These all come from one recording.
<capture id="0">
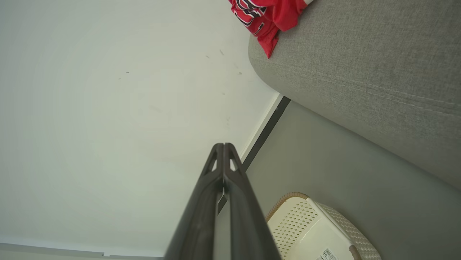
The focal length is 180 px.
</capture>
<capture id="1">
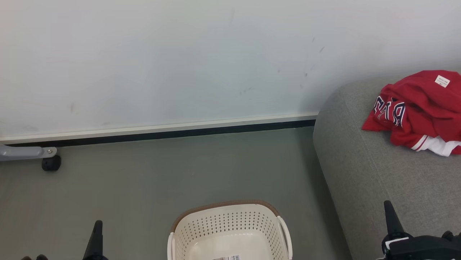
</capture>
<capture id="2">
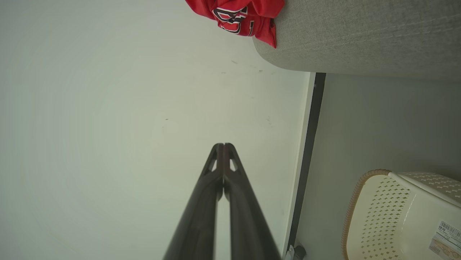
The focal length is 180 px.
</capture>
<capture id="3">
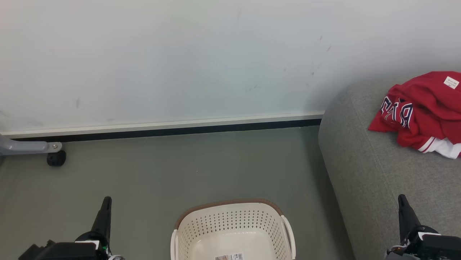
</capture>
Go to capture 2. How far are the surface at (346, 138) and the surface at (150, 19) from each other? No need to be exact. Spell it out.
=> seventy-one centimetres
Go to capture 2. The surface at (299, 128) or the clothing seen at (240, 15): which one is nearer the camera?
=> the clothing seen at (240, 15)
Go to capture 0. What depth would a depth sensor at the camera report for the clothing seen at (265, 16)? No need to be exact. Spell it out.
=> twenty-six centimetres
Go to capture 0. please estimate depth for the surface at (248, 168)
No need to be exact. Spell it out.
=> eighty-four centimetres
